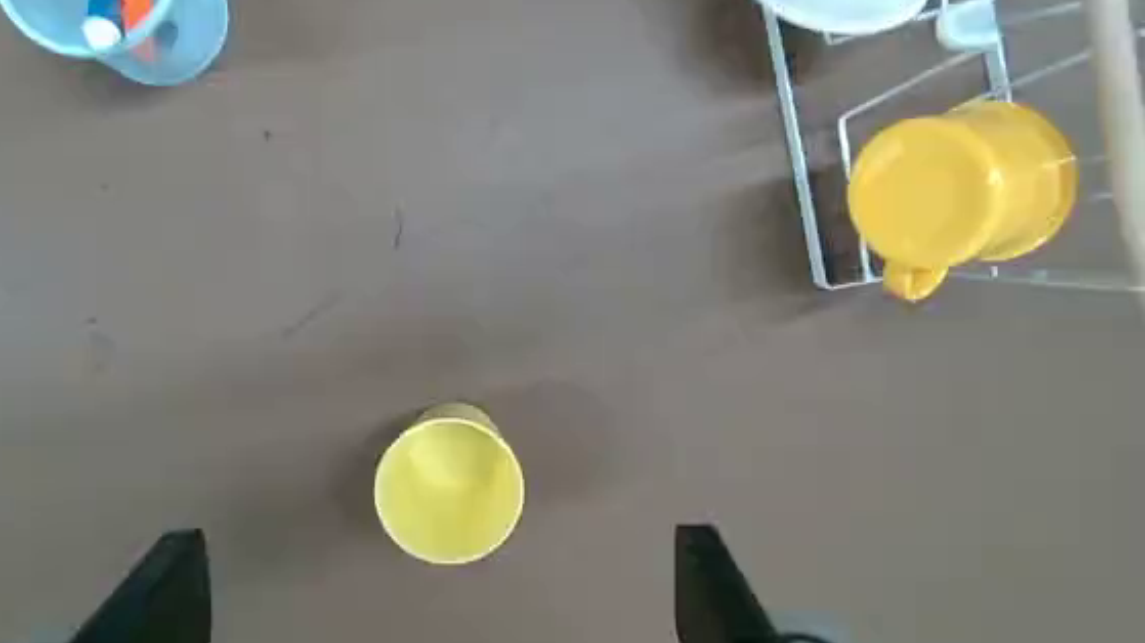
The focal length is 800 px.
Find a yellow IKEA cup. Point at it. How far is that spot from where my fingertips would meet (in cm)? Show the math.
Where the fingertips would meet: pixel (448, 531), depth ≈ 15.6 cm
Yellow IKEA cup: pixel (973, 183), depth ≈ 31.8 cm
Forward = object depth - fingertip depth = 31.8 - 15.6 = 16.2 cm
Right of the fingertips ≈ 20.3 cm
Down from the fingertips ≈ -8.3 cm
Straight-line distance = √(forward² + right² + down²) = √(16.2² + 20.3² + (-8.3)²) = 27.3 cm
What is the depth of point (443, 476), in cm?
48.1
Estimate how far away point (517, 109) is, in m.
0.478
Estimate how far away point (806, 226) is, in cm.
47.9
